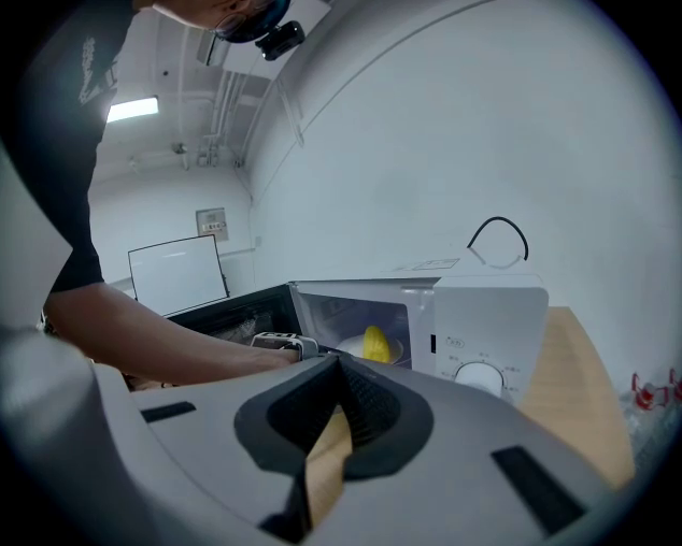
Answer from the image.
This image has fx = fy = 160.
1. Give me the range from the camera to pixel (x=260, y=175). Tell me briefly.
Somewhere near 1.762 m.
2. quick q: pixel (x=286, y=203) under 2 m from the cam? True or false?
True
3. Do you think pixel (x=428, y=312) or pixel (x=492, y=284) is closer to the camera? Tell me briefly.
That would be pixel (x=492, y=284).
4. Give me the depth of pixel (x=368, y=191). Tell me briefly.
It's 0.770 m away.
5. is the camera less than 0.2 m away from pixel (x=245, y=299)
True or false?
False
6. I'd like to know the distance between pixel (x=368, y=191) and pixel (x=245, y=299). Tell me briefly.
That's roughly 0.739 m.
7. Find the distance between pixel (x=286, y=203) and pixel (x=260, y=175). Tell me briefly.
My estimate is 0.856 m.
